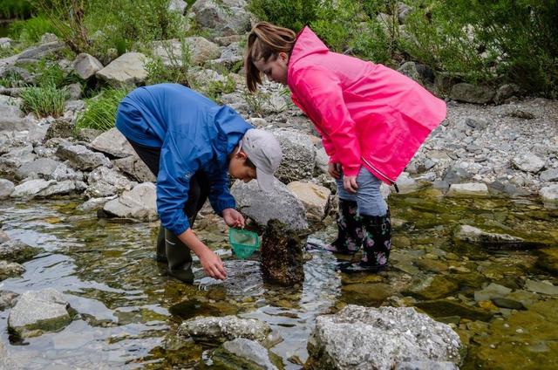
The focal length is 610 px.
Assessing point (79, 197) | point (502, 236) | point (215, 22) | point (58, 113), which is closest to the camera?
point (502, 236)

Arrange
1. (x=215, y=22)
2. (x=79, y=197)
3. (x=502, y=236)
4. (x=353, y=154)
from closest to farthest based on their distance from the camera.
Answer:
(x=353, y=154) < (x=502, y=236) < (x=79, y=197) < (x=215, y=22)

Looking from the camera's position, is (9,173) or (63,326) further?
(9,173)

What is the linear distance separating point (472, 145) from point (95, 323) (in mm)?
4468

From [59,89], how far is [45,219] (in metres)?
4.78

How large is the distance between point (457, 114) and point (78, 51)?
6.45 m

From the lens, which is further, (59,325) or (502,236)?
(502,236)

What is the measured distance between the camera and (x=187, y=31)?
409 inches

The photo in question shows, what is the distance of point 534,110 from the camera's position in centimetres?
675

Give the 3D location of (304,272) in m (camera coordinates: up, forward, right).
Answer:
(-0.56, 3.87, 0.16)

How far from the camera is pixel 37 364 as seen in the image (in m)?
2.78

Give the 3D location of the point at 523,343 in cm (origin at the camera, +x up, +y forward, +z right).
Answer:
(-76, 290, 117)

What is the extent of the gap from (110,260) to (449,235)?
8.04ft

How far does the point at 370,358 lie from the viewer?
8.44ft

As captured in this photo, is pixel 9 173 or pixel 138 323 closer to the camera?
pixel 138 323

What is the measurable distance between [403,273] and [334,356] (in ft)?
4.40

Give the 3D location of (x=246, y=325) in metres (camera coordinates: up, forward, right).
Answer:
(-0.69, 3.00, -0.16)

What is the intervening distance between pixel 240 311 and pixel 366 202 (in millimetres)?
986

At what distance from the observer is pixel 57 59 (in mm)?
10594

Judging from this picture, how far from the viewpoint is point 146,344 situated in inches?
117

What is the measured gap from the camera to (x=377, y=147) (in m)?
3.51

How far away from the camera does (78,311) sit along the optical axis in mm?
3342

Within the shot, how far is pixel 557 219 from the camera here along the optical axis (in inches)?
187
